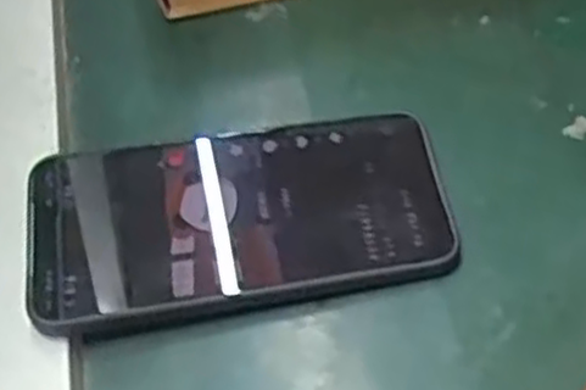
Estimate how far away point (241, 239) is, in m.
0.352
